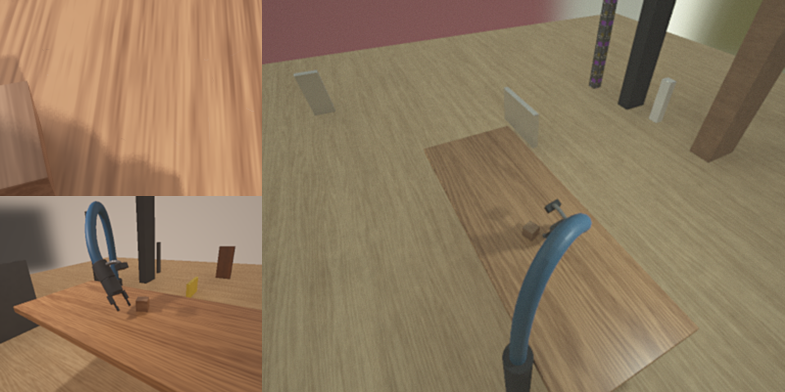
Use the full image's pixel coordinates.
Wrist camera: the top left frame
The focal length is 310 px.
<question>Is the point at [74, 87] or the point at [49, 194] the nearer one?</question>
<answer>the point at [49, 194]</answer>
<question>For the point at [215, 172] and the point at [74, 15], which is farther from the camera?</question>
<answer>the point at [74, 15]</answer>
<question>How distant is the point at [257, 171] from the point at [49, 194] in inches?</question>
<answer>5.0 in</answer>
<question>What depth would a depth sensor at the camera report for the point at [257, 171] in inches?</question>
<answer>7.5 in</answer>
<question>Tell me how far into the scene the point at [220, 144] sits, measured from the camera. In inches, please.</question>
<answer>7.7 in</answer>
